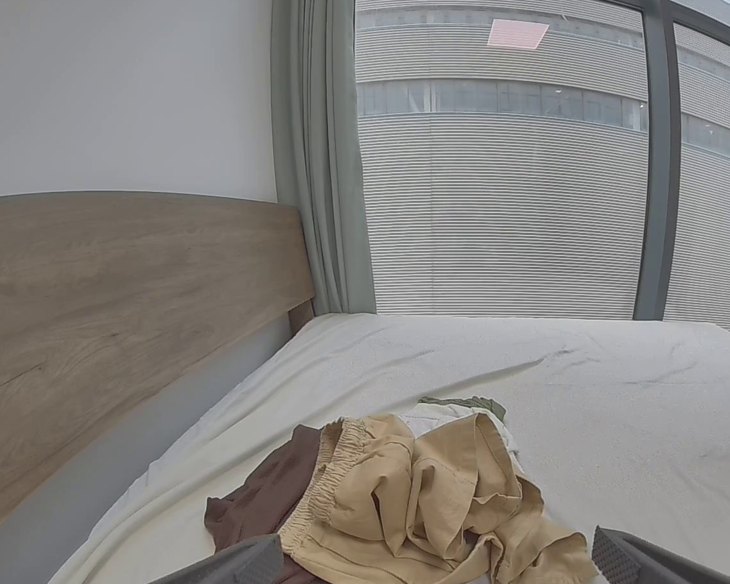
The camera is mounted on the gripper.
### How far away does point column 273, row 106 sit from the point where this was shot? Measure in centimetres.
136.8

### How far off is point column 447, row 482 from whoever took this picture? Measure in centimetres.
28.6

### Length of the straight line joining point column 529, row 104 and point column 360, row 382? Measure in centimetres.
139.9

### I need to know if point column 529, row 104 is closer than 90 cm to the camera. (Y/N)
N

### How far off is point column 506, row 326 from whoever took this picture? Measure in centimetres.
115.9

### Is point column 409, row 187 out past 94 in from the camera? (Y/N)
N

